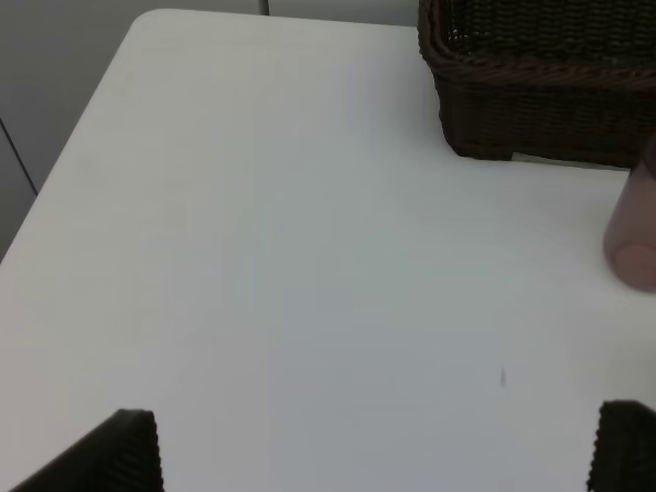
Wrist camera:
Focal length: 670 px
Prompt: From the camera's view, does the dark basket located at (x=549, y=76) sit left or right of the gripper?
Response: Right.

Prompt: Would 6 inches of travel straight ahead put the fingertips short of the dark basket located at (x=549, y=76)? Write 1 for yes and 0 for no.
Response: 1

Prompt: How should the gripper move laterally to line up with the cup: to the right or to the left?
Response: Right.

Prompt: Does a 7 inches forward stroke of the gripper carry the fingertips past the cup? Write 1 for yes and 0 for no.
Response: 0

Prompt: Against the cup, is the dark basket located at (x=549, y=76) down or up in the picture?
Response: Up.

